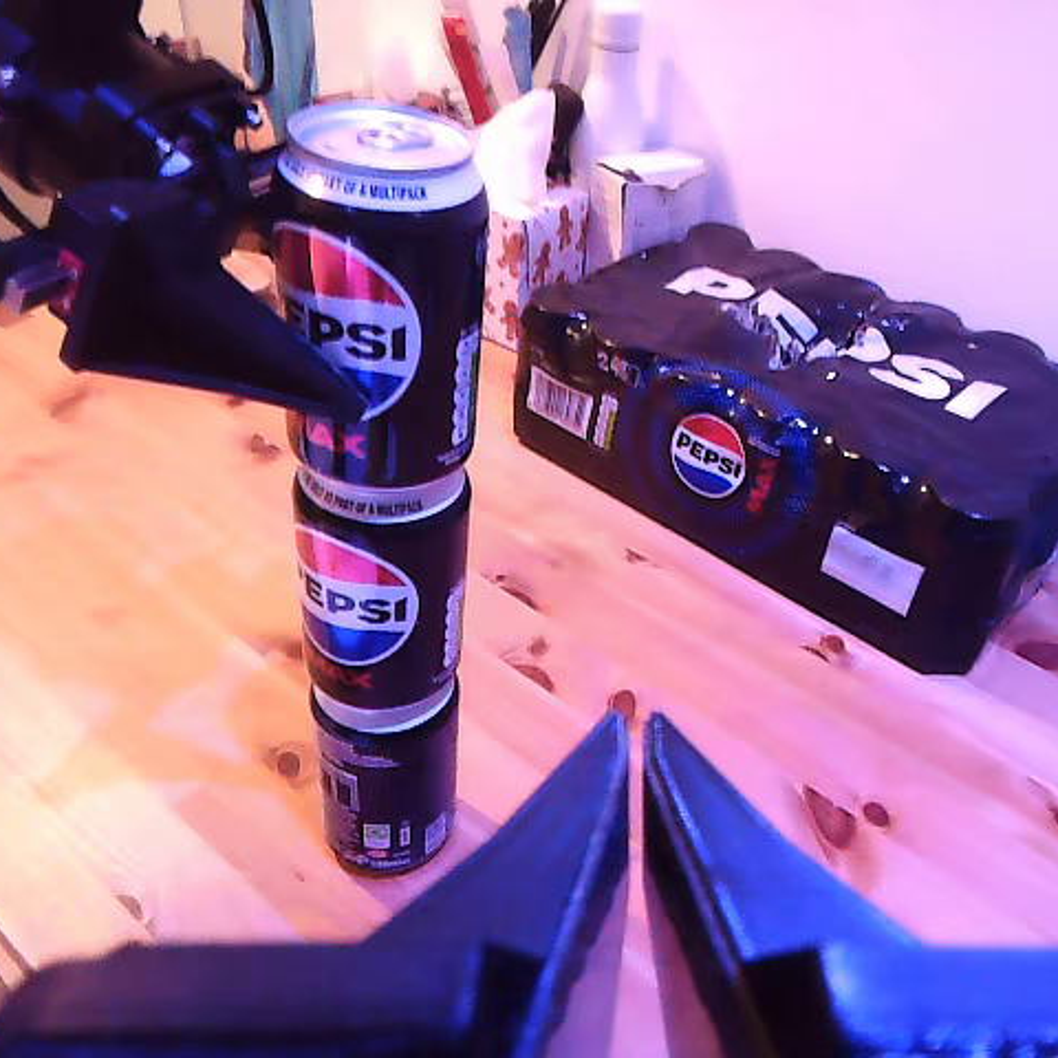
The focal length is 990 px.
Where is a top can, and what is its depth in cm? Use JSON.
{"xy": [355, 153], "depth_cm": 28.6}
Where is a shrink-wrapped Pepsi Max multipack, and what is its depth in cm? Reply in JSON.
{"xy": [895, 463], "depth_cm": 59.3}
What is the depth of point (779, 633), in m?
0.64
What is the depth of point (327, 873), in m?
0.48
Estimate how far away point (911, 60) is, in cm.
74.0
